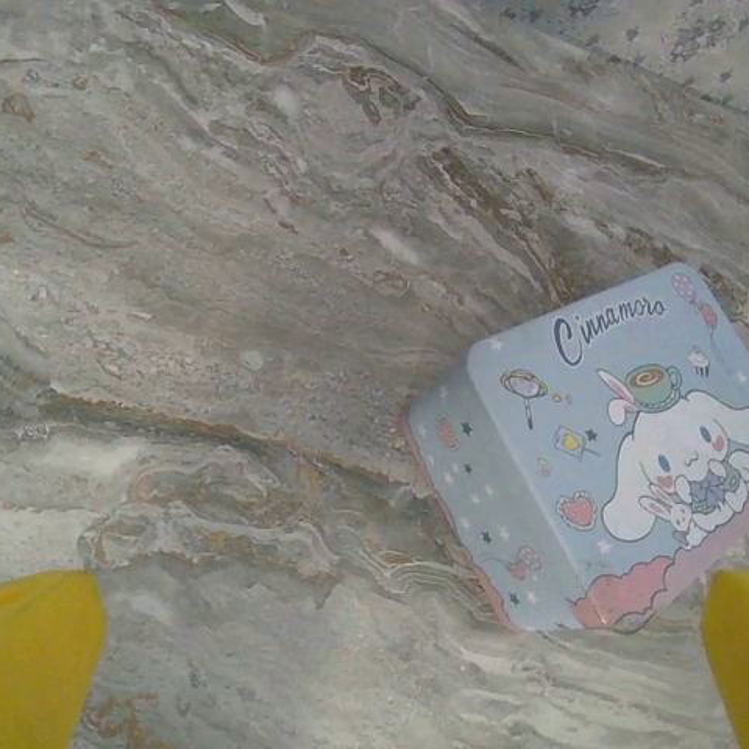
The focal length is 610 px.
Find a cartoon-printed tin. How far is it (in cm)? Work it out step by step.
Location: (606, 443)
Edges: (541, 318), (682, 588)
Apparent size = √((682 - 541)² + (588 - 318)²) = 305 px
Physical size ≈ 12.5 cm
Distance from the camera = focal length × physical size / apparent size = 610 × 12.5 / 305 = 25.0 cm
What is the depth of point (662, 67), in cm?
55.6
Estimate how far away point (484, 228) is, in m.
0.384
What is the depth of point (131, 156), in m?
0.305
